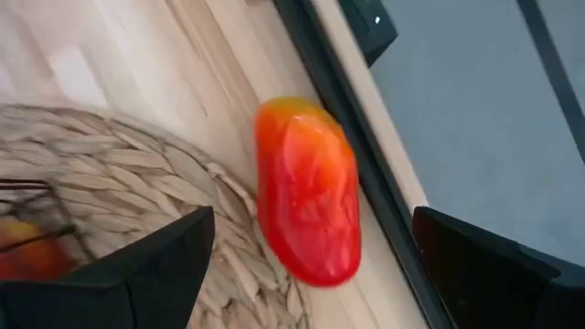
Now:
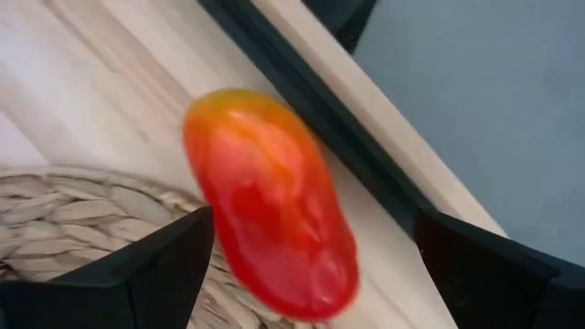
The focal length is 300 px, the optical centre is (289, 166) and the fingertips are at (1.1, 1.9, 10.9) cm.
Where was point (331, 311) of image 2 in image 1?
[331, 283]
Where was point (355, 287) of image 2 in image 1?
[355, 269]
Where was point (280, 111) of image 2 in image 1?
[335, 125]
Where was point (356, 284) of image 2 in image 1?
[356, 267]
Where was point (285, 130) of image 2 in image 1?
[340, 142]
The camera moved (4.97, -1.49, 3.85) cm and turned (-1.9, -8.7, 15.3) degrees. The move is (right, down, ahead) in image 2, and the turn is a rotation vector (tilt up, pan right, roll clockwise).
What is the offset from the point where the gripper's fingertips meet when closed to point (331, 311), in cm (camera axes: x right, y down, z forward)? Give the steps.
Match in image 1: (331, 283)
Lens distortion: small
Corrected for the turn = (331, 283) rotated by (1.9, 8.7, -15.3) degrees = (407, 255)
Disparity in x = 407 - 331 = 76 px
Pixels from centre = 407 - 289 = 118 px
Depth = (focal length * move right - pixels from centre * move ahead) / disparity = (300 * 4.97 - 118 * 3.85) / 76 = (1491 - 454.3) / 76 = 1036.7 / 76 = 13.6 cm
Right of the camera = (x - centre x) * depth / focal length = (331 - 289) * 13.6 / 300 = 1.9 cm
Down from the camera = (y - centre y) * depth / focal length = (311 - 166) * 13.6 / 300 = 6.6 cm
Offset = (right, down, depth) - fingertips = (1.9, 6.6, 13.6) - (1.1, 1.9, 10.9) = (0.8, 4.7, 2.7) cm
If I closed now, would that point be between the fingertips? no
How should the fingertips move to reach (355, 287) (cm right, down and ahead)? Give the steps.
Match in image 1: (355, 269)
Lens distortion: small
Corrected for the turn = (355, 269) rotated by (1.9, 8.7, -15.3) degrees = (429, 235)
Disparity in x = 429 - 355 = 74 px
Pixels from centre = 429 - 289 = 140 px
Depth = (focal length * move right - pixels from centre * move ahead) / disparity = (300 * 4.97 - 140 * 3.85) / 74 = (1491 - 539) / 74 = 952 / 74 = 12.9 cm
Right of the camera = (x - centre x) * depth / focal length = (355 - 289) * 12.9 / 300 = 2.8 cm
Down from the camera = (y - centre y) * depth / focal length = (287 - 166) * 12.9 / 300 = 5.2 cm
Offset = (right, down, depth) - fingertips = (2.8, 5.2, 12.9) - (1.1, 1.9, 10.9) = (1.7, 3.3, 2.0) cm
If I closed now, would that point be between the fingertips? no
